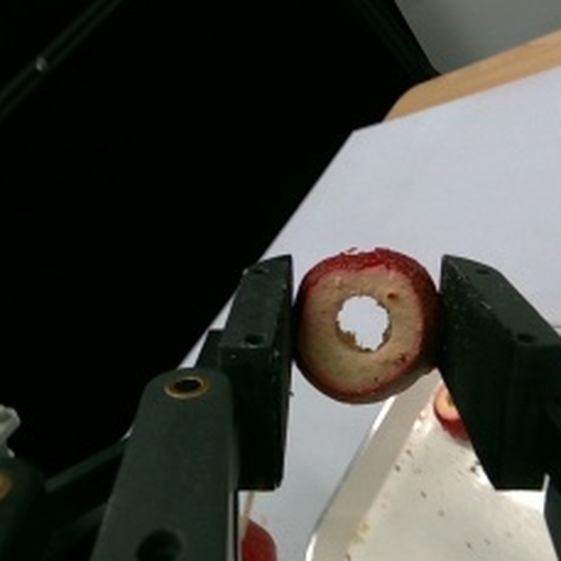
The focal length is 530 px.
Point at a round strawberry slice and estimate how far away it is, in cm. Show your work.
Pixel: (358, 373)
Opposite edges: (366, 251), (366, 402)
Size in pixels = 402 - 251 = 151 px
True size ≈ 2.4 cm
Distance = focal length × true size / size in pixels = 530 × 2.4 / 151 = 8.4 cm
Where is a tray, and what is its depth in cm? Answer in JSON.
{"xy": [417, 505], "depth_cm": 23.8}
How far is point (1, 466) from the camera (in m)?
0.06
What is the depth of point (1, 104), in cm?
112.1
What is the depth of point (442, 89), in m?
0.58
